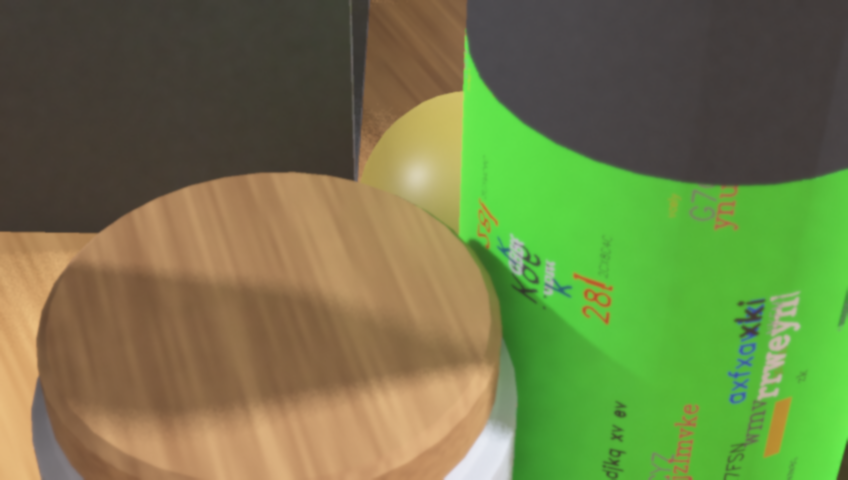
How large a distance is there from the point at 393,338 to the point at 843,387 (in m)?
0.097

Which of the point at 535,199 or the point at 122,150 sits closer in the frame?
the point at 535,199

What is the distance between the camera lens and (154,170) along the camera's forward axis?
1.564 feet

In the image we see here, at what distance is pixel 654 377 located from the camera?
301 mm

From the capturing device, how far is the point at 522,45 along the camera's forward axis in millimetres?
272

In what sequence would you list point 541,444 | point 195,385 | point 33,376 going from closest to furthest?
point 195,385, point 541,444, point 33,376

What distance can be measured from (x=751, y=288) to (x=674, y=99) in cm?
4.4

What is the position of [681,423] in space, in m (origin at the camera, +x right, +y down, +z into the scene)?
(0.049, 0.035, 0.308)

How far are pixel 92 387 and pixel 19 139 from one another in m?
0.213

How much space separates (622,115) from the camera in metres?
0.265

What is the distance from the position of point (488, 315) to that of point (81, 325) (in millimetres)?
72

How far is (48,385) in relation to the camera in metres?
0.275

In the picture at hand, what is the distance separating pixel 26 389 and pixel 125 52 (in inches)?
3.81

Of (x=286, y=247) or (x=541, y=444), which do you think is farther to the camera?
(x=541, y=444)

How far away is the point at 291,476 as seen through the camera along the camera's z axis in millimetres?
259

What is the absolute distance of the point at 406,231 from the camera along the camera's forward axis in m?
0.304

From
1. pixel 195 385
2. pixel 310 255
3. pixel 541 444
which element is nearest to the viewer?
pixel 195 385

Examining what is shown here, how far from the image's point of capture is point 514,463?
337 millimetres

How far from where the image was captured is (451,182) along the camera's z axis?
0.420m

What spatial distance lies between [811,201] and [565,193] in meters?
0.042

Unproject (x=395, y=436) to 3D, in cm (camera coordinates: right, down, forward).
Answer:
(-0.5, 3.2, 26.6)

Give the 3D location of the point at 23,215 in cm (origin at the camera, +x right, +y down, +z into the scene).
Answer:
(-12.1, -0.7, 48.9)
